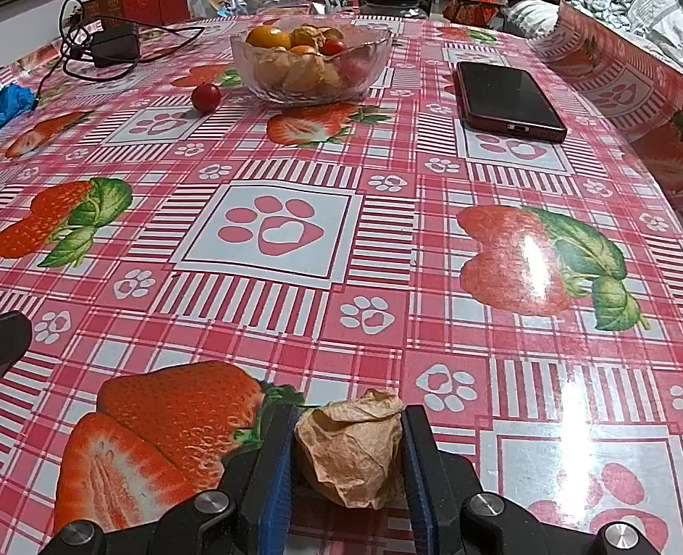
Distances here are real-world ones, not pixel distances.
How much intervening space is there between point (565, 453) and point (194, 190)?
0.21m

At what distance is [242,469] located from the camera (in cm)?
8.7

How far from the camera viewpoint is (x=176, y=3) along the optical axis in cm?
239.5

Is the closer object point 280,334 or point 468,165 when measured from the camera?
point 280,334

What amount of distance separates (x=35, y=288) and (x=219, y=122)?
177 mm

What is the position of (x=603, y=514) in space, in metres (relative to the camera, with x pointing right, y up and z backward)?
(0.076, -0.067, -0.099)

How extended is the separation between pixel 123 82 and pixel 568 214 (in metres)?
0.43

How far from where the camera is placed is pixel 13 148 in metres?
0.30

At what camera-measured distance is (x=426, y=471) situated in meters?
0.08

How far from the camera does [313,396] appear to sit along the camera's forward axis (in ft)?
0.44

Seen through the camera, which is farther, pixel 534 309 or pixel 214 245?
pixel 214 245

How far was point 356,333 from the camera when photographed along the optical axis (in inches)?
6.01

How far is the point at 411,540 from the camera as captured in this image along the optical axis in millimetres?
99

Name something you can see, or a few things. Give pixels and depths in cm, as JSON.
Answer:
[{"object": "papery husked fruit", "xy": [350, 455], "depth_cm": 9.8}]

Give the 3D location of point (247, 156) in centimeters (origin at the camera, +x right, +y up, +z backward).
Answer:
(-5.5, 7.1, -25.1)

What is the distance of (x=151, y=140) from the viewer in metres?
0.28

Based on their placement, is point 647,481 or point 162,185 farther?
point 162,185

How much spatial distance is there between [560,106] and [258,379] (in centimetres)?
35.0
